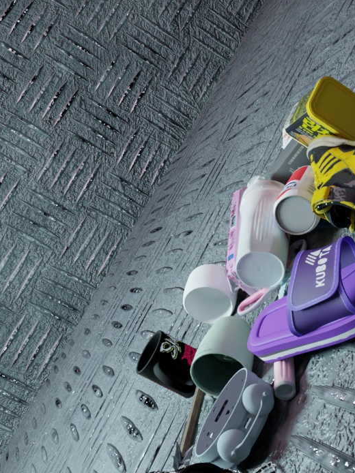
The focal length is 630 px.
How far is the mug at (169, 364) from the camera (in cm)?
106.2
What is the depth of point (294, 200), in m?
0.921
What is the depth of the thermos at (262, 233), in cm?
98.8
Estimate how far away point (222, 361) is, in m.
0.880
